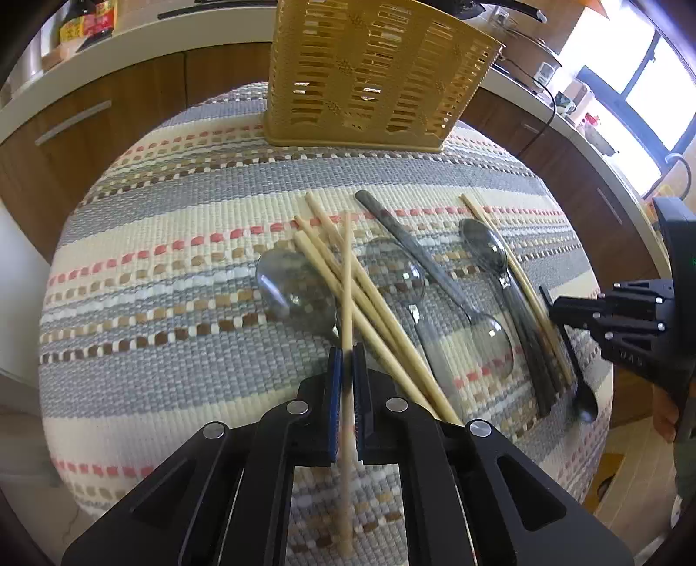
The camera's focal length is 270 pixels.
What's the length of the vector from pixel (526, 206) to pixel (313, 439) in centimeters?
32.6 cm
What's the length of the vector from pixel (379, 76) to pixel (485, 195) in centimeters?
15.7 cm
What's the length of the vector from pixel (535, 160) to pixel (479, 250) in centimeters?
75.5 cm
